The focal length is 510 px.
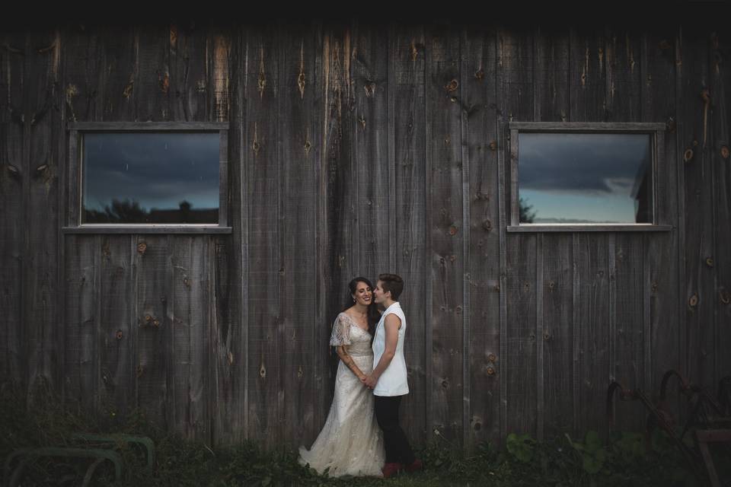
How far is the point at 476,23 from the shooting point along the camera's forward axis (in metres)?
4.74

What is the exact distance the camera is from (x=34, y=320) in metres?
4.54

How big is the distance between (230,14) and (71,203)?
7.26ft

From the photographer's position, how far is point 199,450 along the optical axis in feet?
14.6

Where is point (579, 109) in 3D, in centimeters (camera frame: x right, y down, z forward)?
(196, -124, 472)

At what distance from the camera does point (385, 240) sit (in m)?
4.62

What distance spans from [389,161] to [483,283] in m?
1.40

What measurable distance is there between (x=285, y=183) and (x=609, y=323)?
10.6ft

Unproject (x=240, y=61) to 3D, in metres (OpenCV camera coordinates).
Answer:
(-1.13, -1.65, 4.64)

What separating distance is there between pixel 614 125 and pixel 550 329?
1.96 meters

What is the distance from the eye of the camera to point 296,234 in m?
4.60

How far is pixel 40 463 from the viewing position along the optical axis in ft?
12.7

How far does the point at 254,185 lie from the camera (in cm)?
461

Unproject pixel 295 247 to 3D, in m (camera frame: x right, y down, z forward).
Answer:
(-0.63, 0.04, 4.60)

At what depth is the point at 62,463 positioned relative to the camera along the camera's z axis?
3906 millimetres

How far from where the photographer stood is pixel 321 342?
4.58 m

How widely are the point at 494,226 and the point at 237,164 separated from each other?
7.82 feet

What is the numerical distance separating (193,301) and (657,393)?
4281 mm
